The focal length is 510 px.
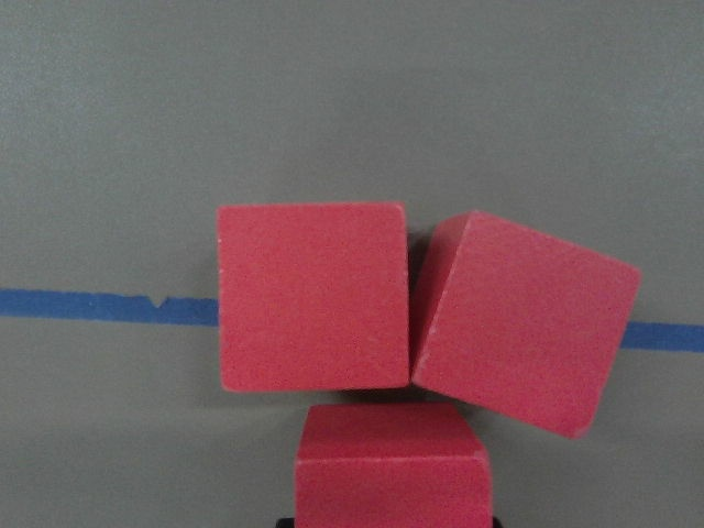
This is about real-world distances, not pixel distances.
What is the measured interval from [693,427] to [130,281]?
8.51 inches

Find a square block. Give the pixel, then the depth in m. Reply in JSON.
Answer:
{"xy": [314, 298], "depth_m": 0.137}

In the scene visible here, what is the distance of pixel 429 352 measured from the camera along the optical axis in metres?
0.14

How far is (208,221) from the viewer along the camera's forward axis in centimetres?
18.5

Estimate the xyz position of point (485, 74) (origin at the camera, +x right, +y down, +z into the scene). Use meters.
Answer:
(0.049, -0.070, 0.186)

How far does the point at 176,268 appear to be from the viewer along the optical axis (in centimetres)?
18.5

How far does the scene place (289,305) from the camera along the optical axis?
0.14 meters

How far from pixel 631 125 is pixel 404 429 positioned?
139mm

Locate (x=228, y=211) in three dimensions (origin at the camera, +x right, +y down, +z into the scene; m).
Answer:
(-0.033, -0.015, 0.136)

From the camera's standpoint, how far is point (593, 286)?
14.0cm

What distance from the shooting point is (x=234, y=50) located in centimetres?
18.3

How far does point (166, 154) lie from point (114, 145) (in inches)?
0.73

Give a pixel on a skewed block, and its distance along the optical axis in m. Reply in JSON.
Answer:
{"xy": [527, 321], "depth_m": 0.140}

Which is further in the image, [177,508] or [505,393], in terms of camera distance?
[177,508]

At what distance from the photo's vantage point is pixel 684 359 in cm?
19.0

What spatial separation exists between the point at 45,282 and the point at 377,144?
0.13 metres

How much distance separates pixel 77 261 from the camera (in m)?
0.18

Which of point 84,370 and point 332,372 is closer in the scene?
point 332,372
